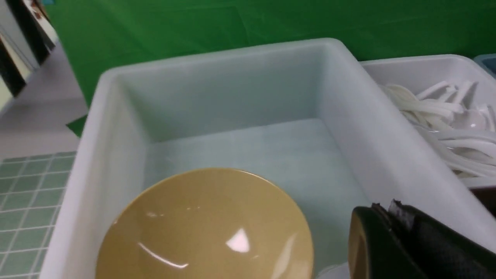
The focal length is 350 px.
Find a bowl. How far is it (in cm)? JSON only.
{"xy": [214, 225], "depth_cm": 44.1}
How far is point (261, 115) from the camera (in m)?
0.647
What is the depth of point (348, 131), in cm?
54.6
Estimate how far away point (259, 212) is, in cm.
42.5
